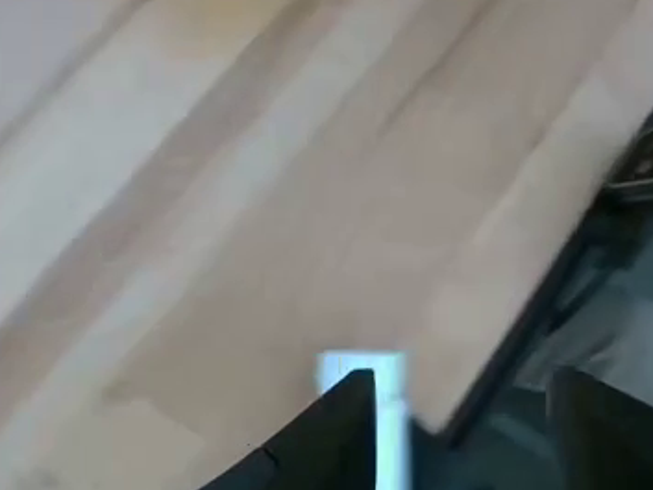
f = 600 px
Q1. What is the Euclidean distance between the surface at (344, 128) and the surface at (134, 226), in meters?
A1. 0.104m

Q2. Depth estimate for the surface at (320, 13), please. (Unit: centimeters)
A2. 29.1cm

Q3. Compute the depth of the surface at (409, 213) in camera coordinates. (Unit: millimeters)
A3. 293mm

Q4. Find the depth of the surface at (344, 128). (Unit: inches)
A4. 11.4in

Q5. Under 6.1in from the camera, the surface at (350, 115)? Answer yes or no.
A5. no

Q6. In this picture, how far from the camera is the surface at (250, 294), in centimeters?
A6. 27.3cm

